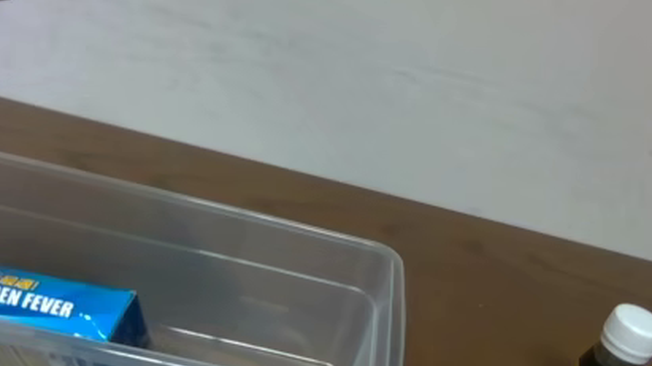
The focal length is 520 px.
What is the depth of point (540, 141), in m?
0.577
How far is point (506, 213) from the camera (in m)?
0.622
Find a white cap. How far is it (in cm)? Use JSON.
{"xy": [635, 328], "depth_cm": 27.8}
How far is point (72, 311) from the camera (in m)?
0.195
